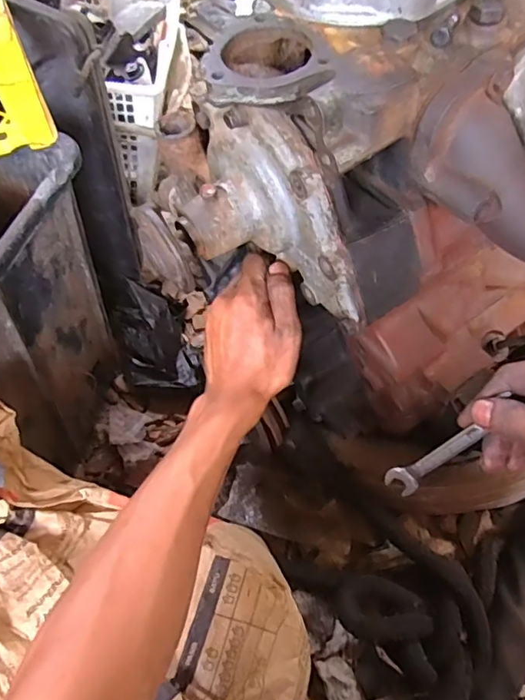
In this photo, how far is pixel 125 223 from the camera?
795 millimetres

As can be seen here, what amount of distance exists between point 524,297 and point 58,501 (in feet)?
1.81

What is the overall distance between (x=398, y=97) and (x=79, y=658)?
13.14 inches

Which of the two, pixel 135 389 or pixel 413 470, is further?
pixel 135 389

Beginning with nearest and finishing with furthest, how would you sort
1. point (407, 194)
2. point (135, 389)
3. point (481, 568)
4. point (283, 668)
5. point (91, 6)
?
point (407, 194) < point (283, 668) < point (481, 568) < point (135, 389) < point (91, 6)

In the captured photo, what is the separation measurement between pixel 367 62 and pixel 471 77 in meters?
0.06

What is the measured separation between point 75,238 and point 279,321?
1.063 feet

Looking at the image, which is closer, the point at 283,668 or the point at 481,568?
the point at 283,668

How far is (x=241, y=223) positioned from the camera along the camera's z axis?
378 millimetres

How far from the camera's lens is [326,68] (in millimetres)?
311

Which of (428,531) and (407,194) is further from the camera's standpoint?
(428,531)

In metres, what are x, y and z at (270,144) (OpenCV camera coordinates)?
(0.005, -0.127, 0.340)

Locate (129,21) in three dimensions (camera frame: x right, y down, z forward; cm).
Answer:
(-25.1, -62.2, 105.3)

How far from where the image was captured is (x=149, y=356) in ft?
2.63

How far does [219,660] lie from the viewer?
0.39 m

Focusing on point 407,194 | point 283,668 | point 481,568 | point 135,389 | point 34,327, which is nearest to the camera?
point 407,194

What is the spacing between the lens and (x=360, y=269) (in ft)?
1.21

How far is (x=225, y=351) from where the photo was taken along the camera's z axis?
40.8 centimetres

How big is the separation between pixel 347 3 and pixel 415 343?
0.32 metres

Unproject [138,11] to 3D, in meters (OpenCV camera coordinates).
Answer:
(-0.235, -0.643, 1.059)

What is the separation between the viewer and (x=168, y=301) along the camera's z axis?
0.87 meters

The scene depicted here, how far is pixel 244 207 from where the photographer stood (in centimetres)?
37.5

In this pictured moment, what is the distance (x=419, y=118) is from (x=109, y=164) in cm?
52.4
